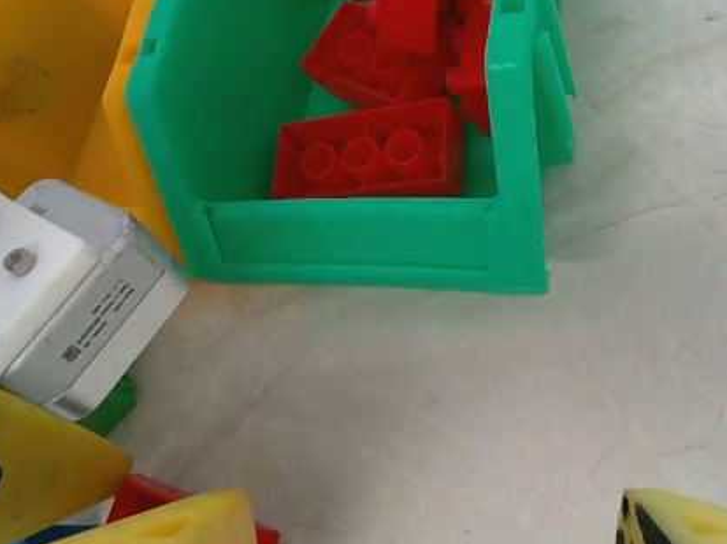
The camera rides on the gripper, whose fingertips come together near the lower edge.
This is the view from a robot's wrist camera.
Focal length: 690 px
### how far is the green bin at 343,239 off the gripper centerline, left or right?
(a) 2.6 cm to the left (b) 2.6 cm to the right
a

### How far away along the pointing direction is the green bin at 343,239 from the gripper fingertips?
(a) 28.5 cm (b) 7.9 cm (c) 12.1 cm (d) 18.6 cm
c

